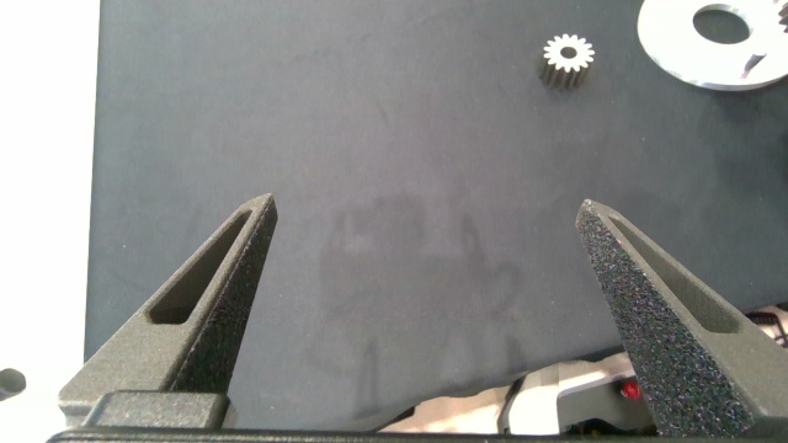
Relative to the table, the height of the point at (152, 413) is 249 millimetres.
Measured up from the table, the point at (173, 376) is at 244 millimetres.
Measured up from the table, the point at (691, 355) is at 226 millimetres.
